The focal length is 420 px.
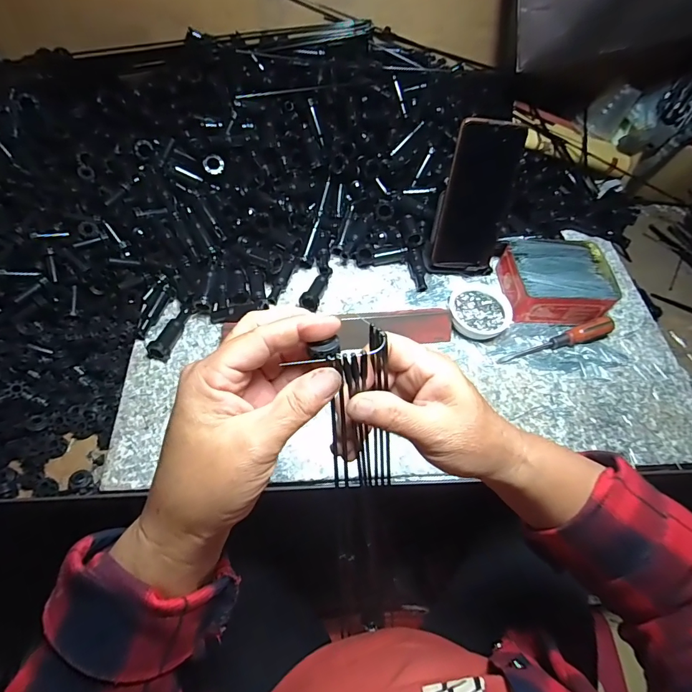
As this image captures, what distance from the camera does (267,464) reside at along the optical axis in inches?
7.95

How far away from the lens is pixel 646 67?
0.61 m

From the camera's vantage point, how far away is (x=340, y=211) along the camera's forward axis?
22.49 inches

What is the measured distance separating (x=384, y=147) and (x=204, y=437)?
0.51 metres

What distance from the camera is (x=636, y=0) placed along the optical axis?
1.678 feet

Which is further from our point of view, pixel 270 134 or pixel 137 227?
pixel 270 134

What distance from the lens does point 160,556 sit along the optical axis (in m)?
0.20

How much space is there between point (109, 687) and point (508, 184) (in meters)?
0.56

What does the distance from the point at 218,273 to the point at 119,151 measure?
0.22 m

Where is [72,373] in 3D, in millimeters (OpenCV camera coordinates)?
(-292, 29, 447)

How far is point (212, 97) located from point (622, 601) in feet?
2.33

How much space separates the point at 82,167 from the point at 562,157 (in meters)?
0.67

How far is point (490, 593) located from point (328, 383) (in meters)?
0.57

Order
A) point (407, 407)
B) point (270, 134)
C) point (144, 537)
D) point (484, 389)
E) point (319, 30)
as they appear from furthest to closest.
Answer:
point (319, 30), point (270, 134), point (484, 389), point (407, 407), point (144, 537)

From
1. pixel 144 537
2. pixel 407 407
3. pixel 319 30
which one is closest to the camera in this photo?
pixel 144 537

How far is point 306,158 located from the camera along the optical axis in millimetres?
575

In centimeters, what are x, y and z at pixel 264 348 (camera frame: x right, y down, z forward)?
(-4.2, 0.1, 21.4)

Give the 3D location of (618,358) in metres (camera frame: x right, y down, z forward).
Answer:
(0.330, 0.015, 0.506)

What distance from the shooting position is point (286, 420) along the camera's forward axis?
0.681 feet

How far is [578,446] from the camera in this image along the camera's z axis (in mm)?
440

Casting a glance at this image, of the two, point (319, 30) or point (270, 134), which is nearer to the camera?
point (270, 134)

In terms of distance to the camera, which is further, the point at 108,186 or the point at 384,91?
the point at 384,91

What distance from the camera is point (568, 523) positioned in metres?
0.28
